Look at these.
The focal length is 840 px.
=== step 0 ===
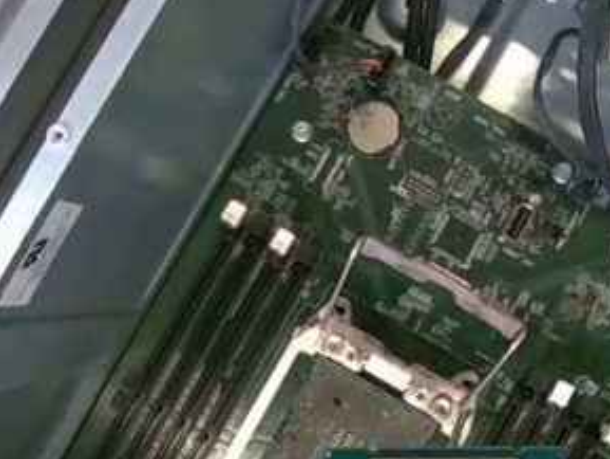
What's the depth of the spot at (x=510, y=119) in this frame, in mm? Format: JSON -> {"result_mm": 316}
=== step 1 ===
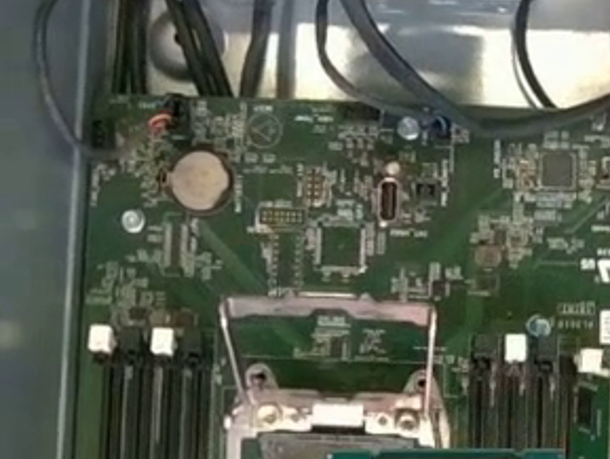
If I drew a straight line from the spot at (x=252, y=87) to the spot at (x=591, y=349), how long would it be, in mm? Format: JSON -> {"result_mm": 151}
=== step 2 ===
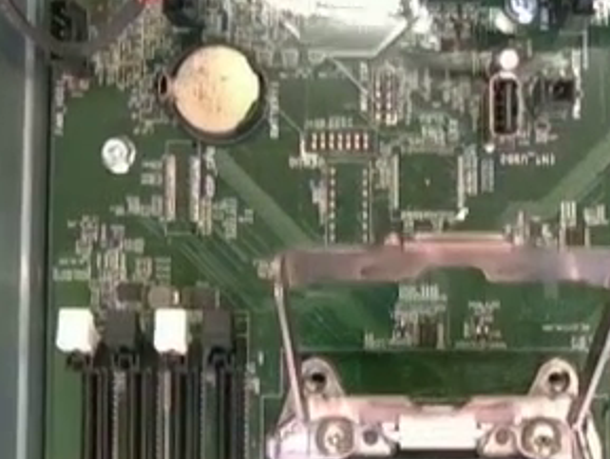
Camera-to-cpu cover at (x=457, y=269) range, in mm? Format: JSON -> {"result_mm": 191}
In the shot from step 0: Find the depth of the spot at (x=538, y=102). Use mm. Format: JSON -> {"result_mm": 324}
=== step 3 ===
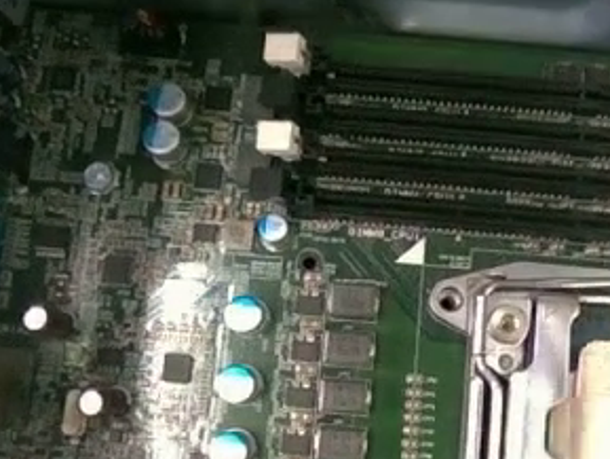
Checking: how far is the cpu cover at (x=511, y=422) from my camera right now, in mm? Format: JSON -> {"result_mm": 175}
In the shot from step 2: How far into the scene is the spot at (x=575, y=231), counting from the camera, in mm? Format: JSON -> {"result_mm": 190}
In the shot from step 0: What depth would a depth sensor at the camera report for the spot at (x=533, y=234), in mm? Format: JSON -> {"result_mm": 312}
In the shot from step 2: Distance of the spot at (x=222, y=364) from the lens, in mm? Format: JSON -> {"result_mm": 186}
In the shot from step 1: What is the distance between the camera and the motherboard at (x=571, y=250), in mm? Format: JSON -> {"result_mm": 280}
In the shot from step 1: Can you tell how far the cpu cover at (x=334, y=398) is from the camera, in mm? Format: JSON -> {"result_mm": 277}
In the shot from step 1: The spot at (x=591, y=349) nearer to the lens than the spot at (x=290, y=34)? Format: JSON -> {"result": true}
